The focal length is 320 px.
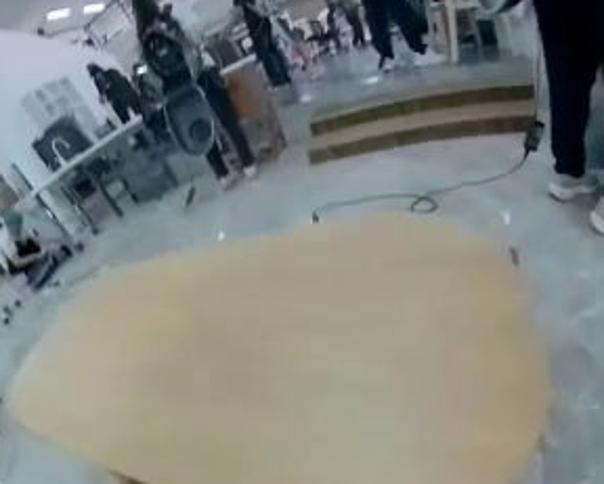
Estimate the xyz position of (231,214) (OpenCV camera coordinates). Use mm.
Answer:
(-431, -181, 2029)

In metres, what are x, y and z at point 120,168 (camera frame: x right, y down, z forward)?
(-1.881, -0.902, 3.168)

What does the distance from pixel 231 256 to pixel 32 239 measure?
3.64 metres

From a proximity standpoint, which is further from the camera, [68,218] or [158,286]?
[68,218]

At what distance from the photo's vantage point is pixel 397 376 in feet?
1.03

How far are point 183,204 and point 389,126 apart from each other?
1623 mm

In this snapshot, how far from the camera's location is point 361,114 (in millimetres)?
2337

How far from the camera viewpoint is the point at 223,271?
1.896ft

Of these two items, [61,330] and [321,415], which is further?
[61,330]

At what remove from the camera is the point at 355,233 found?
552 millimetres

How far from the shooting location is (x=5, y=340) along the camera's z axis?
5.888 feet

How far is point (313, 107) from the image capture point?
2708 mm

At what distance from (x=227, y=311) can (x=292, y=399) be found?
0.668 ft

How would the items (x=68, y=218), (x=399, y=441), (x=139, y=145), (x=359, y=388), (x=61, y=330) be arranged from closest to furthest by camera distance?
(x=399, y=441) < (x=359, y=388) < (x=61, y=330) < (x=139, y=145) < (x=68, y=218)

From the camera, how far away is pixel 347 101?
2598 mm

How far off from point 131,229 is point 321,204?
1.82 meters

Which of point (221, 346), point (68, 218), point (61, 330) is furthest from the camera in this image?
point (68, 218)

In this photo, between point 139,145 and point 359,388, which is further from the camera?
point 139,145

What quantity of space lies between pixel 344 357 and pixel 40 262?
357.8 cm

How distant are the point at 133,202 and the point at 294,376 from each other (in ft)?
11.99

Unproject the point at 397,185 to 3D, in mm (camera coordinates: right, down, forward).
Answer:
(471, -285, 1683)

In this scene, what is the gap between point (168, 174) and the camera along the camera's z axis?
3.12m

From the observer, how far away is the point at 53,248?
2776 millimetres
